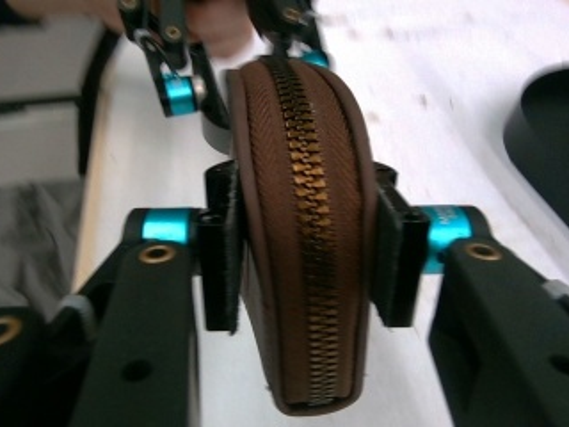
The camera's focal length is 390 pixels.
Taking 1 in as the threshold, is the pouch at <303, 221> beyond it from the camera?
Yes.

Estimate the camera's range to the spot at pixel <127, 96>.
About 13.0 in.

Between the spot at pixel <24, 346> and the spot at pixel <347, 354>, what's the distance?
About 2.9 in apart.

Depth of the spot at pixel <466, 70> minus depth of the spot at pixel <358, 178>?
Just about 10.6 in.

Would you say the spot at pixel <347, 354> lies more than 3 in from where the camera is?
Yes.

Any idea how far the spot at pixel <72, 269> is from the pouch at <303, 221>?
That's roughly 11.5 in.

